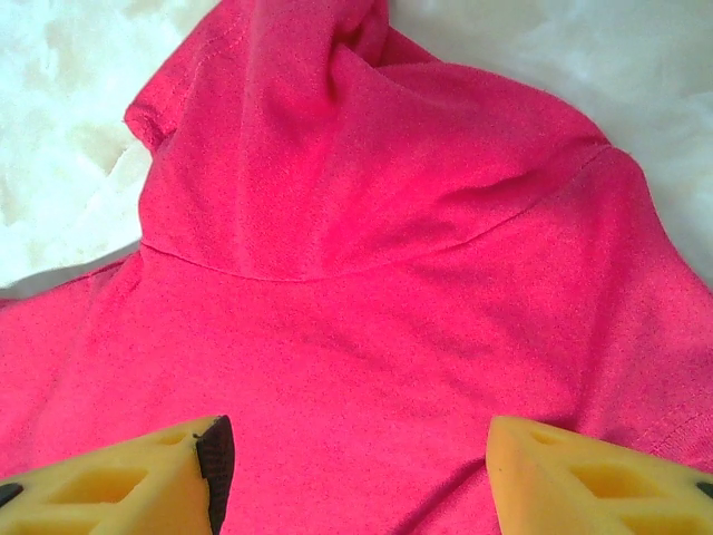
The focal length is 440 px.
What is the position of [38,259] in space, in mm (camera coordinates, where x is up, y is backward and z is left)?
(8, -261, 191)

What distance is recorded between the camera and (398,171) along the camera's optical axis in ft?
0.562

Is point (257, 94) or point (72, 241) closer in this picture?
point (257, 94)

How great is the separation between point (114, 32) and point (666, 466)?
27.6cm

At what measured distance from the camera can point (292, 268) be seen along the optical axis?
0.197 meters

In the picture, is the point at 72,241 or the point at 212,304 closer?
the point at 212,304

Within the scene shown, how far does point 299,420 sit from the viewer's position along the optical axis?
21.0cm

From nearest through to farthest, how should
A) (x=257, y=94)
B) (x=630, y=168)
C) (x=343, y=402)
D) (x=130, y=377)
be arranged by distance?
1. (x=630, y=168)
2. (x=257, y=94)
3. (x=343, y=402)
4. (x=130, y=377)

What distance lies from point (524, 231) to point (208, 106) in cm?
14.8

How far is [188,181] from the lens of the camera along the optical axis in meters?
0.203

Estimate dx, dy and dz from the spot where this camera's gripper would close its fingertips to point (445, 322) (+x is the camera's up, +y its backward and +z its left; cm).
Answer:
(1.5, -8.3, -3.5)

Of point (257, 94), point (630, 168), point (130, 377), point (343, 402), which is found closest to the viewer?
point (630, 168)

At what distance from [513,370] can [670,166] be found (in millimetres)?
90

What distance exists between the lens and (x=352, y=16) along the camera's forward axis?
0.540ft

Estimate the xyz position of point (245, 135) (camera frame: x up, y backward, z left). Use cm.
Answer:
(5.7, -18.3, 4.7)

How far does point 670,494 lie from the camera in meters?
0.061

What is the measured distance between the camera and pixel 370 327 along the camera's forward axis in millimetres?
188

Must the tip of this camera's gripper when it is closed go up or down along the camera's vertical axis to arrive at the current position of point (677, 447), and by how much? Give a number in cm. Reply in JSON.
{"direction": "down", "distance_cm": 2.5}

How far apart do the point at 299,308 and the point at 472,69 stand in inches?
4.70

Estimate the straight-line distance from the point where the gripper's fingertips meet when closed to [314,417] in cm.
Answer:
12.0

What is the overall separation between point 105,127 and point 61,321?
11.5cm

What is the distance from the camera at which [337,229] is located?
7.17 inches

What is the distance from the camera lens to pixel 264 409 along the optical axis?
0.215m

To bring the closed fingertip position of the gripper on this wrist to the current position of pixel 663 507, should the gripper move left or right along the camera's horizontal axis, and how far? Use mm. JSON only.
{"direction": "right", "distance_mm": 40}

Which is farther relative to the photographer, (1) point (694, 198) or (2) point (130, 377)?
(2) point (130, 377)

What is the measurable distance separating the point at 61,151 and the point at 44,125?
0.019m

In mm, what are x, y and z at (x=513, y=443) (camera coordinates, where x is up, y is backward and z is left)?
(-31, -79, -28)
